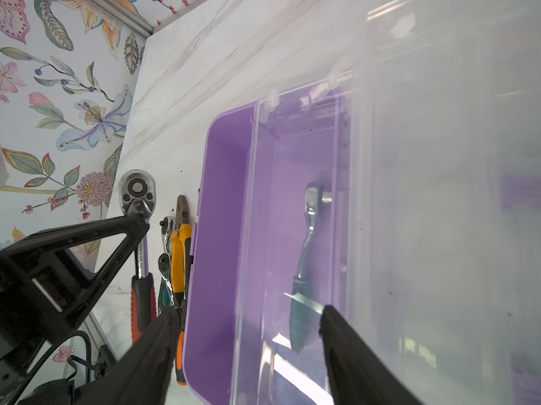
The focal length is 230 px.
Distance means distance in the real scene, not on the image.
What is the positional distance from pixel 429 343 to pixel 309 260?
0.10 m

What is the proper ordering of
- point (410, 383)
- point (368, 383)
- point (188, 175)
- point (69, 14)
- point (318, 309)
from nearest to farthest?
point (368, 383) → point (410, 383) → point (318, 309) → point (188, 175) → point (69, 14)

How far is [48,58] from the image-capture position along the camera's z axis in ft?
1.54

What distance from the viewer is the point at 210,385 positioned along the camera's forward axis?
8.78 inches

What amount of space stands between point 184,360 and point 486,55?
1.184 feet

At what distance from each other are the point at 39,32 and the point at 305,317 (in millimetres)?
764

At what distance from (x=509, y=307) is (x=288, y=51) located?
1.016 feet

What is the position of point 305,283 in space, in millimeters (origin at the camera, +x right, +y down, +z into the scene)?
(33, 75, 233)

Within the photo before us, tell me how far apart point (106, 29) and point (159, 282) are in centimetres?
63.6

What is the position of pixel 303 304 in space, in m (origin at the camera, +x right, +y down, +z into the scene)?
(0.031, 0.096, 0.239)

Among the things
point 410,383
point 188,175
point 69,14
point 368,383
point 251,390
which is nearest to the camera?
point 368,383

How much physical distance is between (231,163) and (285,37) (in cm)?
17.8

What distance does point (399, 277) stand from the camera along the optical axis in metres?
0.20

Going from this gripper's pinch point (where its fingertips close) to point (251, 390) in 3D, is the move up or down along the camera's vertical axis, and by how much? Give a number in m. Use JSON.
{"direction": "down", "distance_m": 0.080}

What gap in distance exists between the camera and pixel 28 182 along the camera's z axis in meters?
0.48

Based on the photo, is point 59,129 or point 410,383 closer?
point 410,383

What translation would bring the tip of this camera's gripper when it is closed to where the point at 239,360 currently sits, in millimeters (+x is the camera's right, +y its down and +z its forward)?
(-11, 57, 65)

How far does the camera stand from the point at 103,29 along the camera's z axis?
54.2cm

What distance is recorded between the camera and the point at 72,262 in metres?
0.16

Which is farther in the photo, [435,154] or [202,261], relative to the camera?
[202,261]

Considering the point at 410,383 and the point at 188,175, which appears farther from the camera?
the point at 188,175

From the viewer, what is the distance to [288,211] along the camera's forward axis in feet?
0.87

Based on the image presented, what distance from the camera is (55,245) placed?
138mm

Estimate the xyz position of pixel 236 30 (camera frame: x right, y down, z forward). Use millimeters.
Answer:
(-58, -270, 363)

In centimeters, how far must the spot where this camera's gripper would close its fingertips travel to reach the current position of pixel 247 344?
8.5

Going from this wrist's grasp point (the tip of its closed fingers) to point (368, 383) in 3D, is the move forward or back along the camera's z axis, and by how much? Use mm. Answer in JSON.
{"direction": "back", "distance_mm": 31}

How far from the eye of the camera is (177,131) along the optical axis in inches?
16.86
